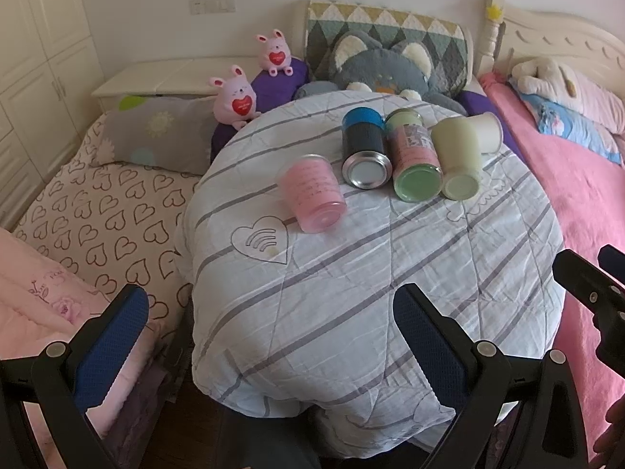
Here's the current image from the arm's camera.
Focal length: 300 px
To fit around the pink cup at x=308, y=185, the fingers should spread 5.9 cm.
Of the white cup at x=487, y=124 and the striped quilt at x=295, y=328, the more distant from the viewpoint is the white cup.
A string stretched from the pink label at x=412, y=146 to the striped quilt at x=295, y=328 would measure 25.6 cm.
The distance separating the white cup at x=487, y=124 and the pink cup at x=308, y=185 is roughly 33.3 cm.
